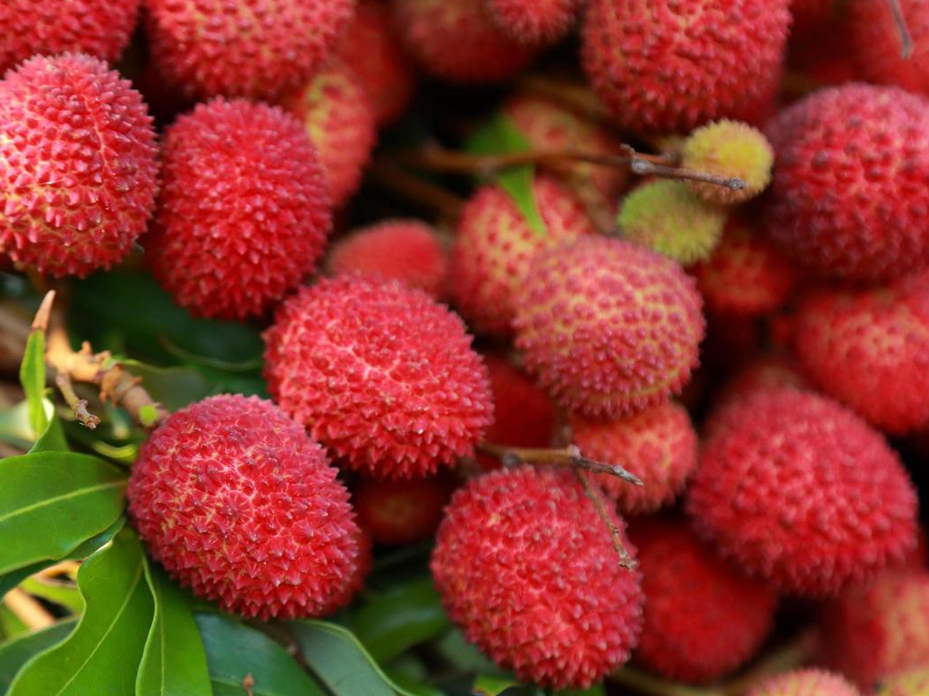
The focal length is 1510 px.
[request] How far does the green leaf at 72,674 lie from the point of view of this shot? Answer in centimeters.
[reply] ~20.8 centimeters.
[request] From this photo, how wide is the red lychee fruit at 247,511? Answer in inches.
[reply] ~1.1 inches.
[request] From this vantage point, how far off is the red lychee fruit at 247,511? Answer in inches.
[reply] ~8.3 inches.
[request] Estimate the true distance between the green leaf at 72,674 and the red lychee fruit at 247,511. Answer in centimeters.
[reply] ~3.3 centimeters.
